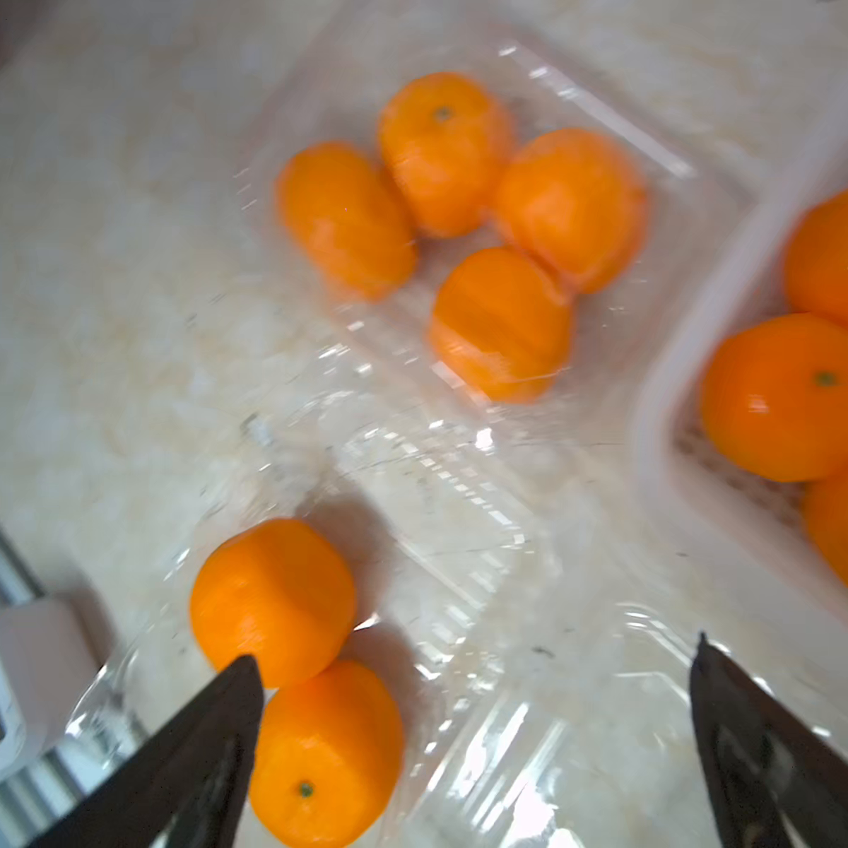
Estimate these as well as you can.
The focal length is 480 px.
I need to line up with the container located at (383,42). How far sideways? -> Roughly 2.3 in left.
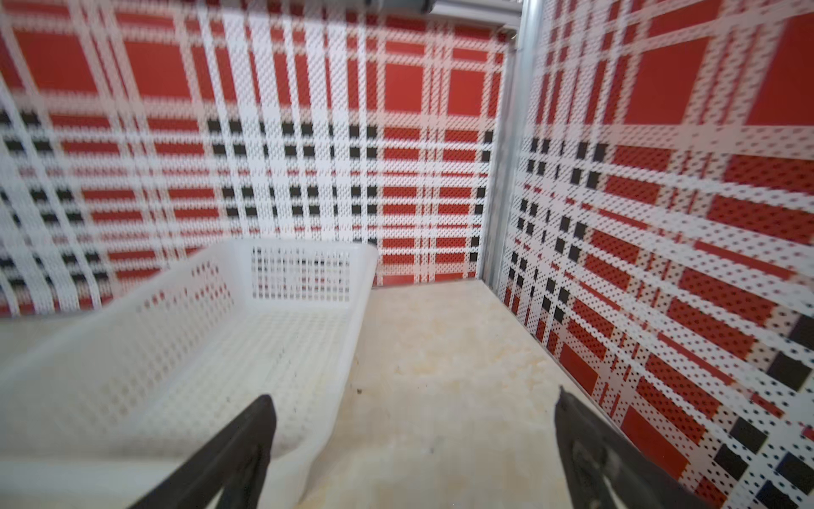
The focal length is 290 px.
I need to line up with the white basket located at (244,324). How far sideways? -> Roughly 10.1 in left.
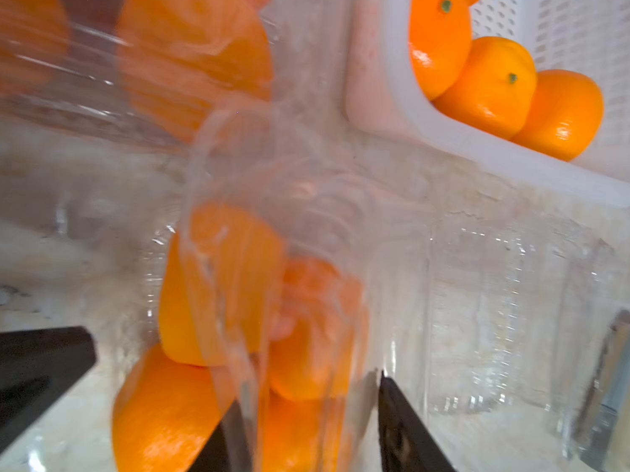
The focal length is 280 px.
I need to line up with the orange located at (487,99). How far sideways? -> Roughly 4.9 in right.
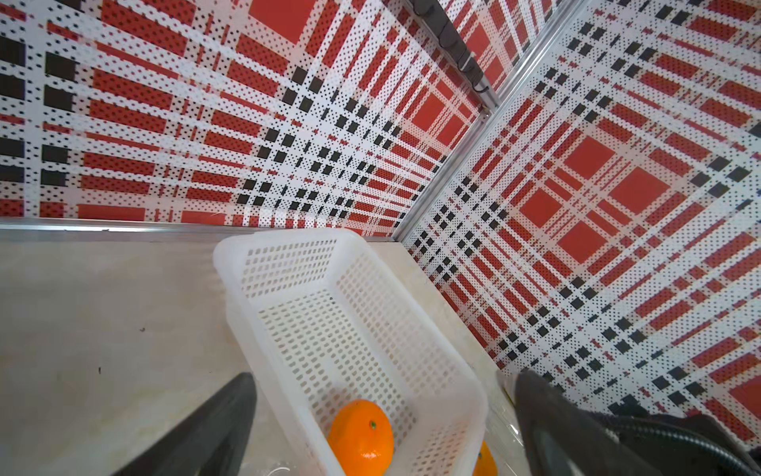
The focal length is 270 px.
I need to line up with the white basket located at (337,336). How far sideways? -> Roughly 3.1 in left.
